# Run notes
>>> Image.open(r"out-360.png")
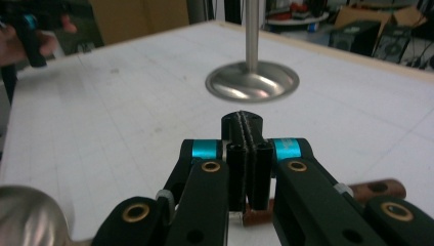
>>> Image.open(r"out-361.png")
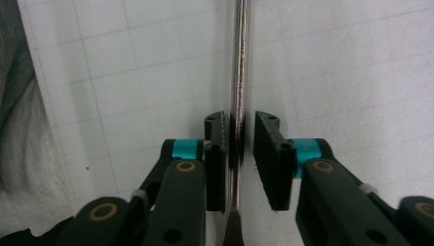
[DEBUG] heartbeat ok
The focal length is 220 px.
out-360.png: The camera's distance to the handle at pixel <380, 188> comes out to 16.7cm.
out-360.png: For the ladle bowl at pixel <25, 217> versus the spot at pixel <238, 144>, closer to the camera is the spot at pixel <238, 144>.
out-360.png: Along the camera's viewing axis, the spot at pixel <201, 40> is 55.7cm out.
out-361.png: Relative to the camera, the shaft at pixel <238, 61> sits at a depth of 10.6cm.
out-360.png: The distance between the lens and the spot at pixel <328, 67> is 36.8cm.
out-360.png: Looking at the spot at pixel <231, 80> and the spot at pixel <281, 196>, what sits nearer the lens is the spot at pixel <281, 196>.
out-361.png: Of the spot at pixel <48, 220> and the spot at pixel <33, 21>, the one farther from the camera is the spot at pixel <48, 220>.
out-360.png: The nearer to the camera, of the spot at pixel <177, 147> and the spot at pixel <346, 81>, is the spot at pixel <177, 147>.
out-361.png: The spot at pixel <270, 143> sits 7.5cm from the camera.
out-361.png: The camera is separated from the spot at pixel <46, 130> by 18.1cm.
